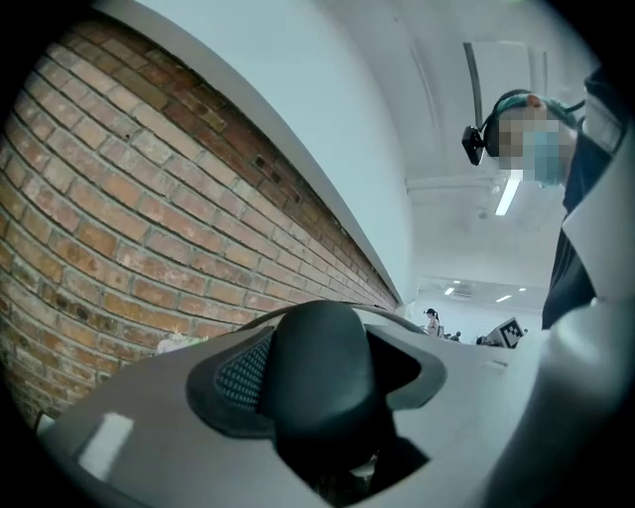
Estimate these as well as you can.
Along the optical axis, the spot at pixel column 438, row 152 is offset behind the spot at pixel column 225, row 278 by 94.1 centimetres.
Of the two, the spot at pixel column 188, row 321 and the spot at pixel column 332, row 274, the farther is the spot at pixel column 332, row 274.
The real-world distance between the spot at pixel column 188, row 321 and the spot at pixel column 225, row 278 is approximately 15.8 centimetres.
